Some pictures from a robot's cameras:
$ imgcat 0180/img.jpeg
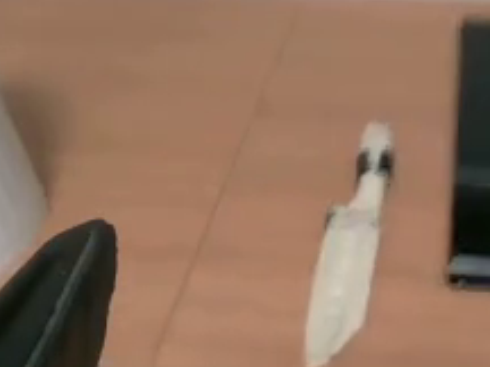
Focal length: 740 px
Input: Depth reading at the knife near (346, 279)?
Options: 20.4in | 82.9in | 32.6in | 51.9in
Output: 20.4in
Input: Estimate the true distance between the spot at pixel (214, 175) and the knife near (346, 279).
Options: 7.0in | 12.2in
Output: 7.0in
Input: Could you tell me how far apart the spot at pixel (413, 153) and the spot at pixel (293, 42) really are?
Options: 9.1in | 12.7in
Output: 9.1in
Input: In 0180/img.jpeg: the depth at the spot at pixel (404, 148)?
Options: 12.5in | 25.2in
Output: 25.2in
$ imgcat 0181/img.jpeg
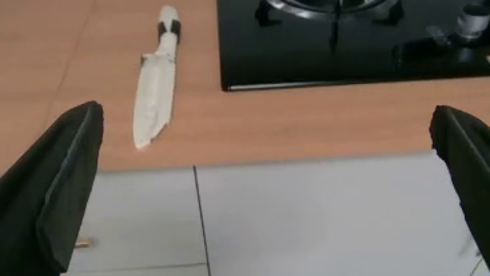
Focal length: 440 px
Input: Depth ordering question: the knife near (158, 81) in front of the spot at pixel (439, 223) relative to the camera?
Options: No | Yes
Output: Yes
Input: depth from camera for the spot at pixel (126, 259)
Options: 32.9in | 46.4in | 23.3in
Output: 23.3in
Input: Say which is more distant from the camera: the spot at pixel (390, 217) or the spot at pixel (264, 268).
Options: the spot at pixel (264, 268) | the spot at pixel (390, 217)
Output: the spot at pixel (264, 268)
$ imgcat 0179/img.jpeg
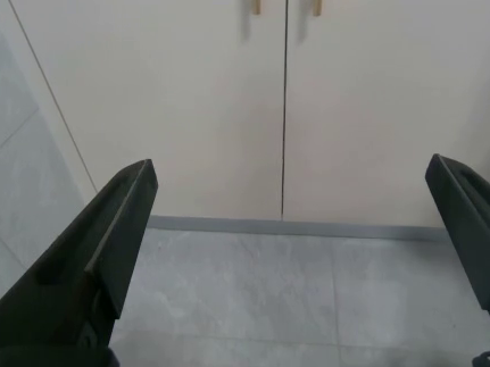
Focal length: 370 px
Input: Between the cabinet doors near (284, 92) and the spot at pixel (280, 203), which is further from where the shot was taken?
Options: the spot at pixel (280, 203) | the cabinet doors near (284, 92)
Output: the spot at pixel (280, 203)
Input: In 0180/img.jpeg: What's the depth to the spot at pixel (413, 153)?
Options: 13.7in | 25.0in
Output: 25.0in
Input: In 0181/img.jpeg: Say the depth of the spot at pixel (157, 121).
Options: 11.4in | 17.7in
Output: 17.7in
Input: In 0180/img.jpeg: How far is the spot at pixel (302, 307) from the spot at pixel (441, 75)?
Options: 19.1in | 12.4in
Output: 12.4in
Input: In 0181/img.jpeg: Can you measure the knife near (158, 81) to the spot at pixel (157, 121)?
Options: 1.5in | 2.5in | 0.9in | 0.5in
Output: 2.5in
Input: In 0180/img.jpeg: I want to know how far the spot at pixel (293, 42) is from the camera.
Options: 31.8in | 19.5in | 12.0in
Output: 31.8in
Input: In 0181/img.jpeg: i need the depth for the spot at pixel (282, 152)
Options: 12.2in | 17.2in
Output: 17.2in
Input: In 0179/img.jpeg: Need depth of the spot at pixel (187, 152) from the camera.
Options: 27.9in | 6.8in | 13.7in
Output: 27.9in
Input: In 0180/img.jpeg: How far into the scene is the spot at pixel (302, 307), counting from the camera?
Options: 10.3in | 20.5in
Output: 20.5in
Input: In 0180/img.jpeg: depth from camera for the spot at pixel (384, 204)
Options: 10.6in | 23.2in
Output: 23.2in
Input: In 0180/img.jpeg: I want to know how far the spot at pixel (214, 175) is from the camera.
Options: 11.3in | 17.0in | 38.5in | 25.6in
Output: 25.6in
